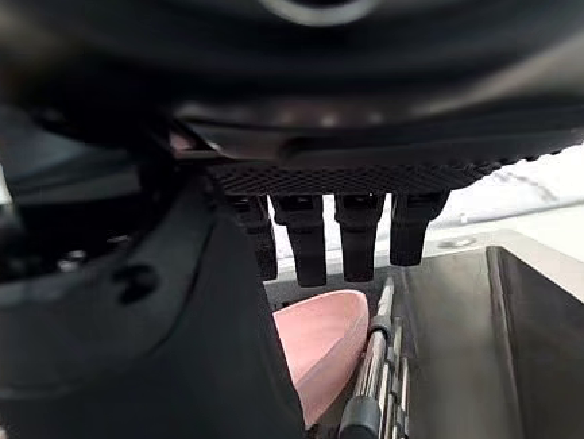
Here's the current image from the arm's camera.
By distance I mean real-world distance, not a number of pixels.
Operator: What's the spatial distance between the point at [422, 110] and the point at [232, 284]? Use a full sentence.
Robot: Measured point to point, the point at [422, 110] and the point at [232, 284] are 1.5 in apart.
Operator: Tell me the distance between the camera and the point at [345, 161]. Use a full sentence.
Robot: The point at [345, 161] appears at a camera distance of 2.8 in.
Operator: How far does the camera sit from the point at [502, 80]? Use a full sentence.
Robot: As far as I can tell, the point at [502, 80] is 2.1 in from the camera.
